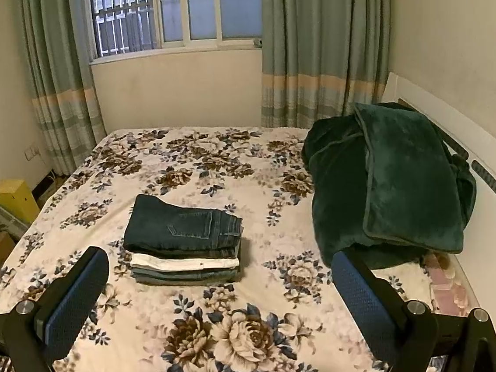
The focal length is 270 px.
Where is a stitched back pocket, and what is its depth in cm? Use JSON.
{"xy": [190, 225], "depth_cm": 73.2}
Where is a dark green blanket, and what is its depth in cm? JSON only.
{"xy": [392, 195], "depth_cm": 66.8}
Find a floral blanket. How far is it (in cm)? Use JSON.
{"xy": [268, 355], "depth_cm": 56.9}
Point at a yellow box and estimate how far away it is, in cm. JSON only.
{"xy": [11, 193], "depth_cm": 141.8}
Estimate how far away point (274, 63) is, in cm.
156.5
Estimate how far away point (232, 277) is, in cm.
78.5
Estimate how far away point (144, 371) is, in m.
0.53
